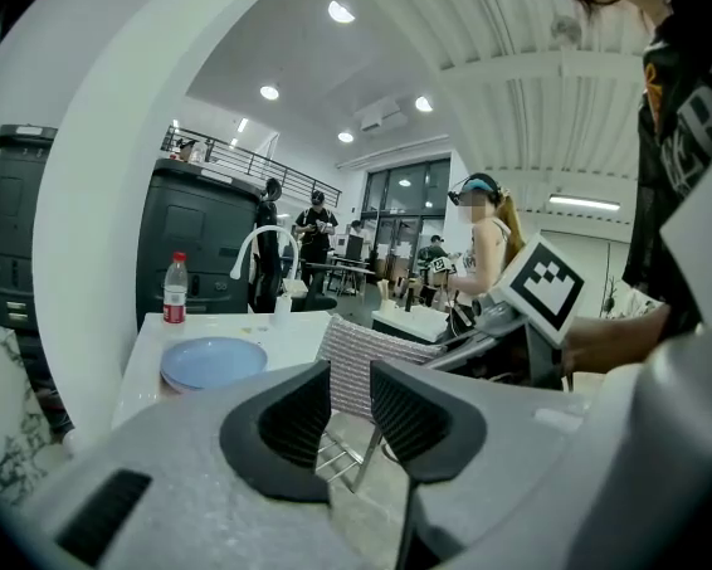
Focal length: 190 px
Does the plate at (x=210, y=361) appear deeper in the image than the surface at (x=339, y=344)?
Yes
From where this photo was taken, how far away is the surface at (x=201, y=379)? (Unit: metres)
0.325 metres
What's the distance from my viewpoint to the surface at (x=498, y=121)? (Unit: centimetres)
144.4 centimetres
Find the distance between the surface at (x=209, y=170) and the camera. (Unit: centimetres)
53.8 centimetres
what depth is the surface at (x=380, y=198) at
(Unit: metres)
6.983 metres
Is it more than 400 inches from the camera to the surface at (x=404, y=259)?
No
